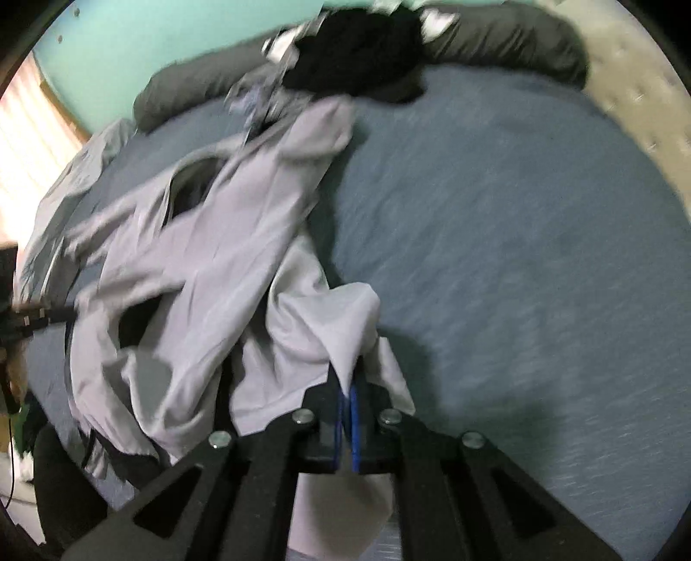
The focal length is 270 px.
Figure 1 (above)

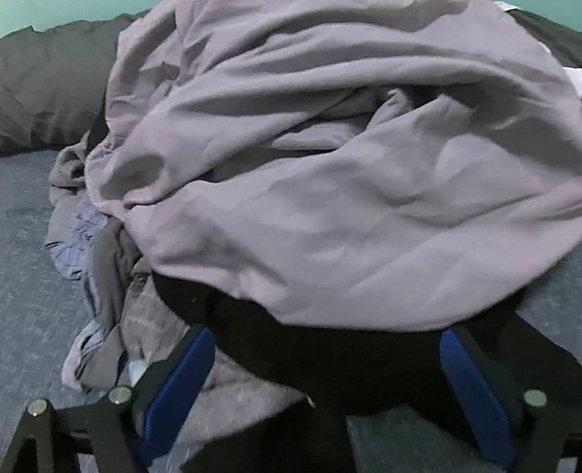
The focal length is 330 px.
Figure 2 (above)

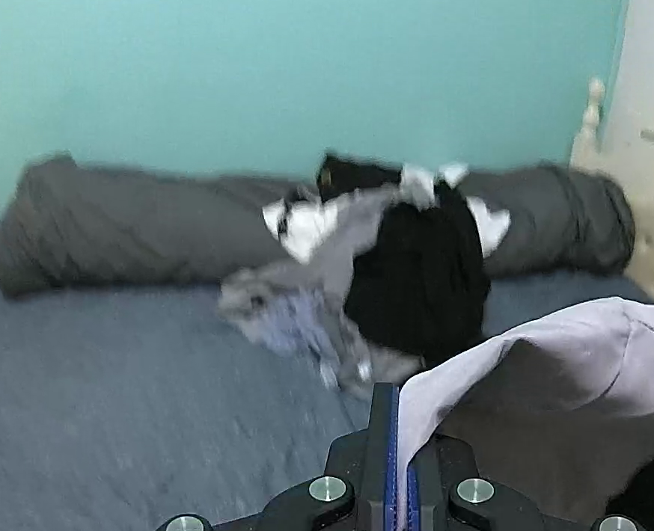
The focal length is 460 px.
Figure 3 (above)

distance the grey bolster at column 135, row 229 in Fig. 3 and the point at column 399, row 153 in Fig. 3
Estimated: 75.0 cm.

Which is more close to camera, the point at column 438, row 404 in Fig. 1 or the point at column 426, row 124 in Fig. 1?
That would be the point at column 438, row 404 in Fig. 1.

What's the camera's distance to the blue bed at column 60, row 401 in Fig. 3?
64.7 cm from the camera.

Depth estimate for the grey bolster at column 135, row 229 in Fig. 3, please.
Approximately 94.5 cm.

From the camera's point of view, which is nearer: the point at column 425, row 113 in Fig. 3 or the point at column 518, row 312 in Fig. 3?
The point at column 518, row 312 in Fig. 3 is nearer.

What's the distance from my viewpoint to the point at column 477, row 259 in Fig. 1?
It's roughly 23.3 cm from the lens.

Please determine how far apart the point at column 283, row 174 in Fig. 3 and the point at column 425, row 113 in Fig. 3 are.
43.3 cm or so.

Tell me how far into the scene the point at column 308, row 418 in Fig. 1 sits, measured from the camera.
I'd estimate 7.6 cm.

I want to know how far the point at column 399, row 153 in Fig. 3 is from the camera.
About 128.4 cm from the camera.

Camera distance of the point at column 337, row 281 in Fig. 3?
96.2 cm or so.

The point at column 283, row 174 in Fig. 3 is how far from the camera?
About 123.8 cm from the camera.

